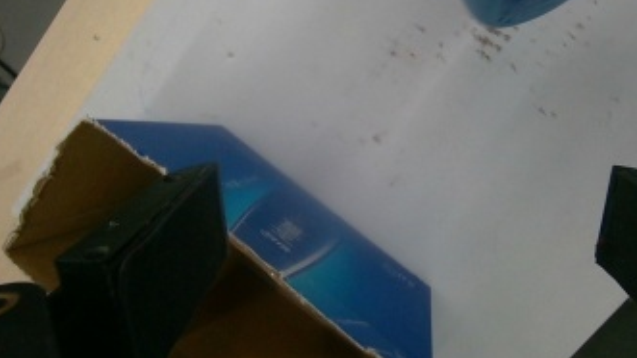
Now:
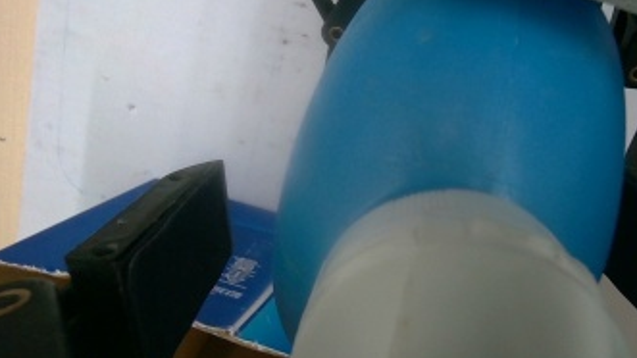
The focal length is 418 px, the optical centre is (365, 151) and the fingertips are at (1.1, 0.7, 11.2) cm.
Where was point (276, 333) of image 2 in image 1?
[318, 295]
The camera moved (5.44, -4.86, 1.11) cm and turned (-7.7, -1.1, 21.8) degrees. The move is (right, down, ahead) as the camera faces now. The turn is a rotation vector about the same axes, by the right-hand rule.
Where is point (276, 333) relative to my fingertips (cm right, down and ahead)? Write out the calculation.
Match in image 1: (318, 295)
Lens distortion: small
Without the rotation = (318, 295) rotated by (7.7, 1.1, -21.8) degrees = (372, 241)
Shift in x = 372 − 276 = 96 px
Pixels from centre = 372 − 365 = 7 px
Depth = (focal length × move right − pixels from centre × move ahead) ÷ shift = (418 × 5.44 − 7 × 1.11) ÷ 96 = (2273.92 − 7.77) ÷ 96 = 2266.15 ÷ 96 = 23.6 cm
Right of the camera = (x − centre x) × depth ÷ focal length = (276 − 365) × 23.6 ÷ 418 = -5.0 cm
Down from the camera = (y − centre y) × depth ÷ focal length = (333 − 151) × 23.6 ÷ 418 = 10.3 cm
From the fingertips = (right, down, depth) − fingertips = (-5.0, 10.3, 23.6) − (1.1, 0.7, 11.2) = (-6.1, 9.6, 12.4) cm
If I closed now, would that point be between the fingertips? no
